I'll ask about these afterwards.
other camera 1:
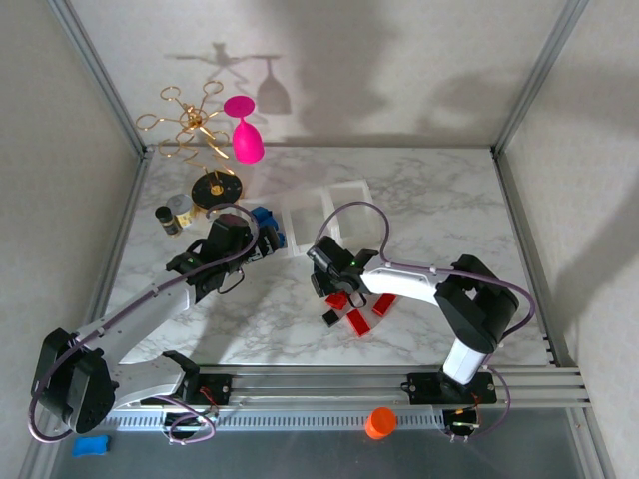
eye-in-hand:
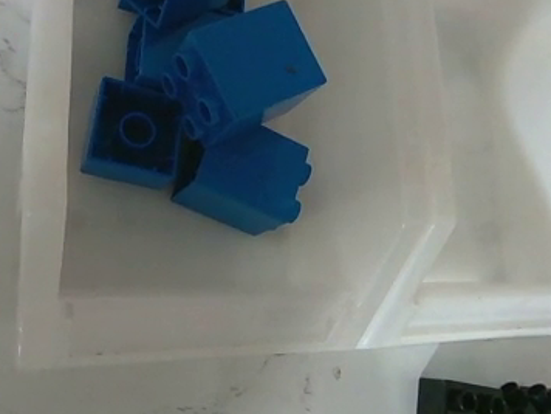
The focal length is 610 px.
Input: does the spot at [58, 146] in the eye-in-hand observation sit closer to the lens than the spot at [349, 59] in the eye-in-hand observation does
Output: Yes.
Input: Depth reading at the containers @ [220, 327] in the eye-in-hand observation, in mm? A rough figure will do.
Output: Approx. 198 mm.
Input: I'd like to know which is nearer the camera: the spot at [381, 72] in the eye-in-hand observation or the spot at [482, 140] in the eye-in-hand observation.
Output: The spot at [381, 72] in the eye-in-hand observation.
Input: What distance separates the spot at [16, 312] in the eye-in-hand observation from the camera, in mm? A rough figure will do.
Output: Approx. 208 mm.
